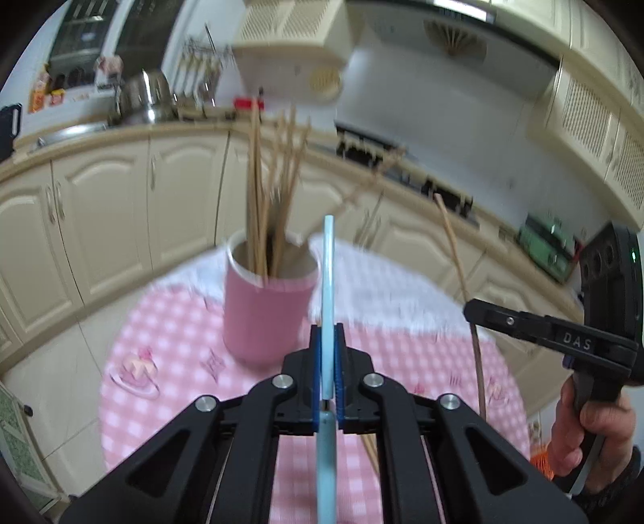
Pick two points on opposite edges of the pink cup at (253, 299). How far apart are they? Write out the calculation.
Actual size ≈ 7.3 cm
Opposite edges: (225, 292), (306, 314)
Size in the image = √((306 − 225)² + (314 − 292)²) = 84 px
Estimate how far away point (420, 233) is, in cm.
79.4
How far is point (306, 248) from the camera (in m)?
0.231
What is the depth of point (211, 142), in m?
0.970
